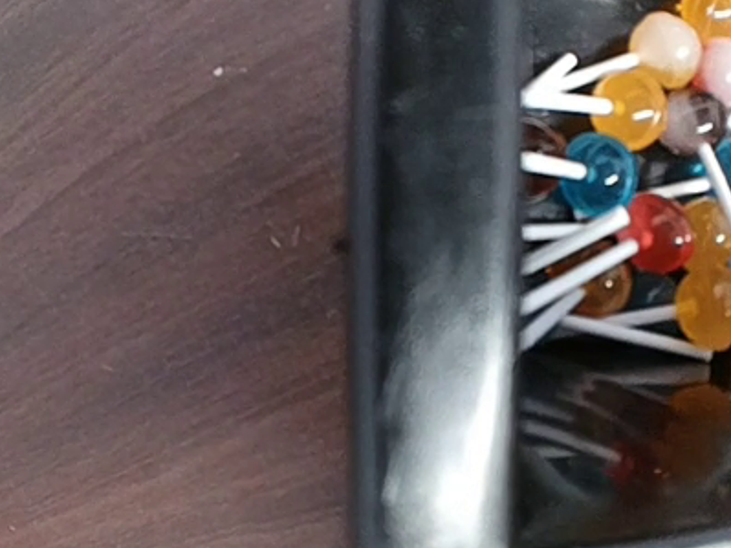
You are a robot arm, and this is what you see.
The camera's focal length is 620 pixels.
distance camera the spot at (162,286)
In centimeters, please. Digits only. 18.1
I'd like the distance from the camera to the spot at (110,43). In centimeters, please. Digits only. 18.6
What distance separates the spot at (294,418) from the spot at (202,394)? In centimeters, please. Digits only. 2.9
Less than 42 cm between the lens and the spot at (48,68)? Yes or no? yes
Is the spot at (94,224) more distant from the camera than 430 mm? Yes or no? no
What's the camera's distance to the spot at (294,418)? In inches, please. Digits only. 6.8
